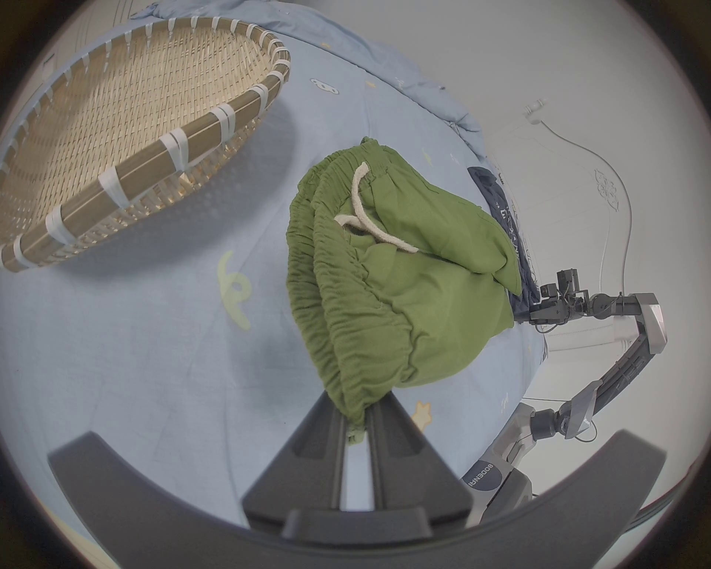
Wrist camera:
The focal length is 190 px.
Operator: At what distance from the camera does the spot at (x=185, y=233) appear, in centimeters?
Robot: 10.0
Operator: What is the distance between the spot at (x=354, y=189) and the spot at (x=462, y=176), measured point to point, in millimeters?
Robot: 479
